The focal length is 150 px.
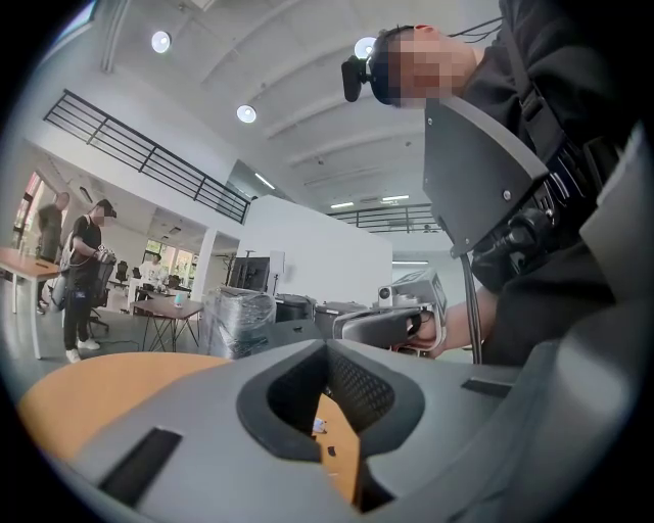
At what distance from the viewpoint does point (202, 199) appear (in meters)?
3.974

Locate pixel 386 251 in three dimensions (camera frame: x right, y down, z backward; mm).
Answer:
(1161, -117, -2851)

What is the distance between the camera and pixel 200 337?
1.482 metres

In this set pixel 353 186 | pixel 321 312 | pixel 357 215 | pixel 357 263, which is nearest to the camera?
pixel 321 312

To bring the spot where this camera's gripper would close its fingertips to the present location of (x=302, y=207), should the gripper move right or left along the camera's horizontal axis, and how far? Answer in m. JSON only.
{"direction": "left", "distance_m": 0.651}

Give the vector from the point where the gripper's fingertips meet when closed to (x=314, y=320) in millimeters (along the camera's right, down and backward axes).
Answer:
(-177, 807, -1917)

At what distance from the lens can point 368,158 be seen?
5.857m

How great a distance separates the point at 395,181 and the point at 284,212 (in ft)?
18.341

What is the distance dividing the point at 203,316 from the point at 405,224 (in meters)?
5.417

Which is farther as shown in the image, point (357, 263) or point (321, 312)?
point (357, 263)

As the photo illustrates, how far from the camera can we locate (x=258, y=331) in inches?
58.54

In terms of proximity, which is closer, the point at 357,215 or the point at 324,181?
the point at 357,215

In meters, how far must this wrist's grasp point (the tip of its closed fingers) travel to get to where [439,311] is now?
0.181

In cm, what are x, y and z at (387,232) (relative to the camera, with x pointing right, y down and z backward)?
(194.8, -81.1, -467.2)

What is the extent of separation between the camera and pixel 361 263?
2989 millimetres

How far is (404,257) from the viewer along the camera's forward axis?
5.194 m

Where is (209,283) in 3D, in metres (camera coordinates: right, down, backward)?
(-5.941, 1.313, -6.726)

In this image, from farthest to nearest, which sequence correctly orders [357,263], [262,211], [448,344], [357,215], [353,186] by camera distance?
[353,186]
[357,215]
[262,211]
[357,263]
[448,344]

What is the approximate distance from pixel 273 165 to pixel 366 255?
6187 mm

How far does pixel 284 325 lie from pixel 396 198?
828.3 centimetres

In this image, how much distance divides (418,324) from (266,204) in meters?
5.476

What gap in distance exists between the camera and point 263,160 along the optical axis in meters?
5.773

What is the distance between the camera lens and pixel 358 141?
16.896ft

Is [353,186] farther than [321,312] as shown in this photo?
Yes

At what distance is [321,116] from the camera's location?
14.822ft

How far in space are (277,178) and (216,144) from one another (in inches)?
118.59

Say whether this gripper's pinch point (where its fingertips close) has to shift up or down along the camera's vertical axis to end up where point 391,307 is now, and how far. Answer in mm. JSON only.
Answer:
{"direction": "down", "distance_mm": 29}
